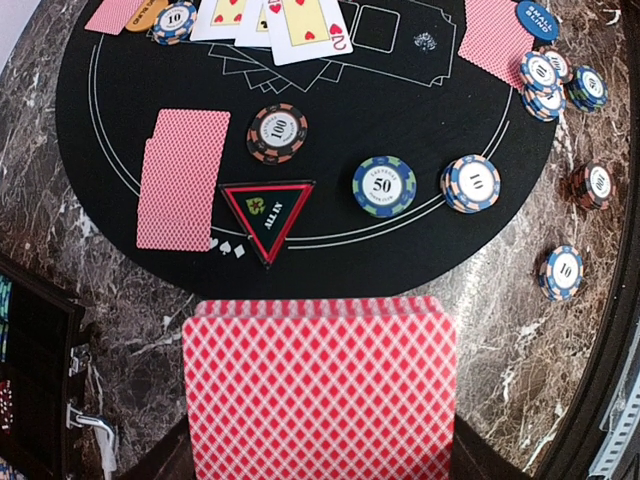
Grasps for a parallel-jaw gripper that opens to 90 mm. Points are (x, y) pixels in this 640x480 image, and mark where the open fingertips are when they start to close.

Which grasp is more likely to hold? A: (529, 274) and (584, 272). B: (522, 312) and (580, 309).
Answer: A

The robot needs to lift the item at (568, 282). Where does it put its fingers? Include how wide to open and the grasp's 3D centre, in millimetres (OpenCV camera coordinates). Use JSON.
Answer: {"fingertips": [[553, 313], [561, 232]], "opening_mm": 65, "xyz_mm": [200, 26, 227]}

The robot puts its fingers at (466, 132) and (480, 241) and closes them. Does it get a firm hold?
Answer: Yes

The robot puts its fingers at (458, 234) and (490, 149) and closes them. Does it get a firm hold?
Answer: Yes

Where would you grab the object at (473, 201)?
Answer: [[449, 148], [483, 223]]

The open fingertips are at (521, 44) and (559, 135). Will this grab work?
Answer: Yes

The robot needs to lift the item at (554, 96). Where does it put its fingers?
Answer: [[504, 90], [564, 78]]

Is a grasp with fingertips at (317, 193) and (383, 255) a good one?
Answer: No

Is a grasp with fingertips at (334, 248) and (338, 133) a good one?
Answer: No

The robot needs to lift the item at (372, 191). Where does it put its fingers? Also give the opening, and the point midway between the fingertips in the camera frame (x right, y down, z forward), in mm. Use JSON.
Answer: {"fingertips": [[347, 159], [414, 219]], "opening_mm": 63, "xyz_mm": [49, -36, 234]}

